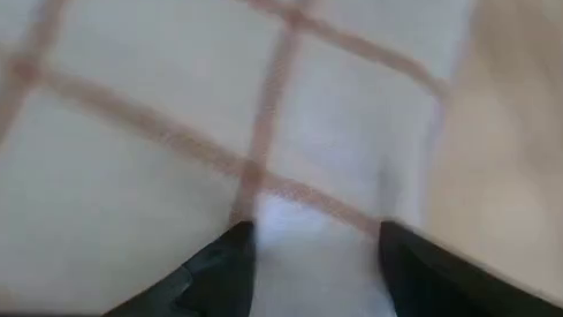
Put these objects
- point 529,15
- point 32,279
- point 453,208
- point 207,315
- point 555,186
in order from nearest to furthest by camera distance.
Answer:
point 207,315 → point 32,279 → point 453,208 → point 555,186 → point 529,15

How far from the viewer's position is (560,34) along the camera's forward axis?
0.234 metres

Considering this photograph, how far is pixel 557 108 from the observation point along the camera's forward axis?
0.678 ft

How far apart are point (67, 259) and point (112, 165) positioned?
0.027 m

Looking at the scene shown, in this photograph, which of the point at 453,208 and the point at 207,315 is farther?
the point at 453,208

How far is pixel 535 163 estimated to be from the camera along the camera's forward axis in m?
0.183

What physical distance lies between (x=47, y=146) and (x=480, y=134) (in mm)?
173

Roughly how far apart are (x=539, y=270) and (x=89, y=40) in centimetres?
19.8

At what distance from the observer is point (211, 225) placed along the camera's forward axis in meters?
0.108

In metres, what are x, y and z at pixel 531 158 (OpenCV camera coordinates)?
(0.124, 0.000, 0.184)

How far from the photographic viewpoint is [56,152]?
0.100 m

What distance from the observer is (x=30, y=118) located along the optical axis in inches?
3.96

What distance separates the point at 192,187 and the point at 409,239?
62 mm

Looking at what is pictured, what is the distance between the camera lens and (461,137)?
16.8 cm

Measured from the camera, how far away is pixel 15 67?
103 mm

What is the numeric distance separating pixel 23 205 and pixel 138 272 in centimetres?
3.3

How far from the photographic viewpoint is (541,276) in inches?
6.31

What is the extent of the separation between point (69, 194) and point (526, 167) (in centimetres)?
19.4

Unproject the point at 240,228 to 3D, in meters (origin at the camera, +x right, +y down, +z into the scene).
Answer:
(-0.010, 0.018, 0.093)

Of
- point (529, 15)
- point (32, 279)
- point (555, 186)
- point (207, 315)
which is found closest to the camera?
point (207, 315)

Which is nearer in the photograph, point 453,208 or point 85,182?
point 85,182

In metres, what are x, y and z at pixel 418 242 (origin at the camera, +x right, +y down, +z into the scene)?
(0.031, 0.019, 0.084)

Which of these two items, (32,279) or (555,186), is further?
(555,186)
